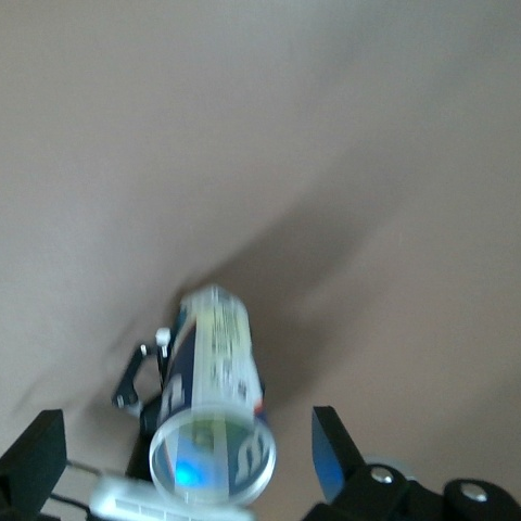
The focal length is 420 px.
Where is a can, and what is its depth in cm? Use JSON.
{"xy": [206, 382], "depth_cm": 26.5}
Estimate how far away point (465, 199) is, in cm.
38.2
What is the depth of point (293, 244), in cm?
40.6
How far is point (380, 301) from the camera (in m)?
0.424
